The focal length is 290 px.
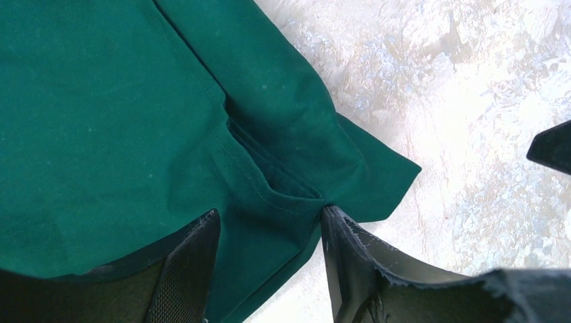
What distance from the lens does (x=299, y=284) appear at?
8.81 inches

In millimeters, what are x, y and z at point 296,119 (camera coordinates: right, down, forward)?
(3, -24, 156)

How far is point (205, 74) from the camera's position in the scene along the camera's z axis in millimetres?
163

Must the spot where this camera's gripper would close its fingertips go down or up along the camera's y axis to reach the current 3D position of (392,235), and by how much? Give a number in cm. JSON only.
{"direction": "down", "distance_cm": 3.3}

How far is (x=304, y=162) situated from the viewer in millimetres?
159

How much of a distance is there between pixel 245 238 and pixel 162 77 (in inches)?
4.15

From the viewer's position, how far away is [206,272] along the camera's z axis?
118 millimetres

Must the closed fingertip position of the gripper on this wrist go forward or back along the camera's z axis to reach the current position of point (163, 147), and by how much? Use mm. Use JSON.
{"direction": "forward", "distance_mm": 22}

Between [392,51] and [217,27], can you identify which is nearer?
[217,27]

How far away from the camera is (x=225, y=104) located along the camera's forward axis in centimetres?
16.3

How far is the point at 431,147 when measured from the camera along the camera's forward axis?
0.23 m

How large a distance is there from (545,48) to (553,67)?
18mm

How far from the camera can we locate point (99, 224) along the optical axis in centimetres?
16.9

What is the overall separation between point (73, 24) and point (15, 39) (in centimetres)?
3.2

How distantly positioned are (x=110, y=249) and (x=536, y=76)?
0.35 metres

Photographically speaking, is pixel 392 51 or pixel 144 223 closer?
pixel 144 223

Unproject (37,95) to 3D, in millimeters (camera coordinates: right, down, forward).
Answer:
(-150, -40, 169)

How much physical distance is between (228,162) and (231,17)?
8.1 cm

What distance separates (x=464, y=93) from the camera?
239 millimetres

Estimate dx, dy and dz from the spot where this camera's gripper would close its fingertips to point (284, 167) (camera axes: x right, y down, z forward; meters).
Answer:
(0.005, -0.023, 0.012)

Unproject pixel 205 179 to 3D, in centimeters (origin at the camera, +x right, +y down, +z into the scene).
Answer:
(-4.7, 0.8, 16.0)

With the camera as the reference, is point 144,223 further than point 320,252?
No

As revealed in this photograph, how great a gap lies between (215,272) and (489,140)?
0.774 feet

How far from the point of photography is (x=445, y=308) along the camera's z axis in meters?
0.05

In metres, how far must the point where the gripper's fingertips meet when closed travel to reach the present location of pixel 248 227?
0.02
